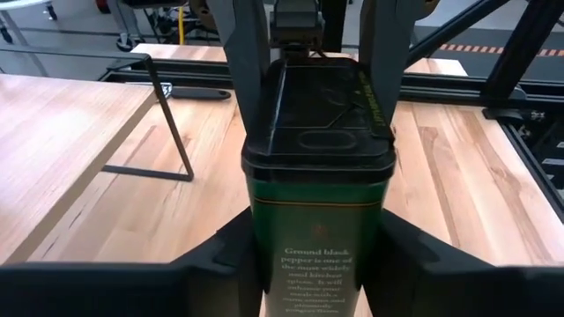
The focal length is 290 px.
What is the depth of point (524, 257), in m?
0.318
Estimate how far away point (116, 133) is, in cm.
24.3
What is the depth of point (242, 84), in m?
0.089
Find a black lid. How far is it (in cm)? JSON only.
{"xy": [320, 140], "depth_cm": 6.0}
